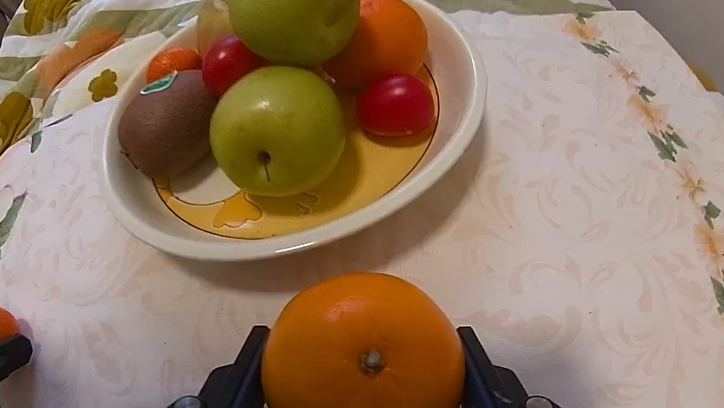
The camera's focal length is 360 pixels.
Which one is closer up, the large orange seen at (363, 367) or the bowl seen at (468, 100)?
The large orange.
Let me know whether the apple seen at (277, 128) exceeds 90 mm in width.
Nope.
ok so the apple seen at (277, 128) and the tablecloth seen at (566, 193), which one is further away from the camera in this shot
The tablecloth.
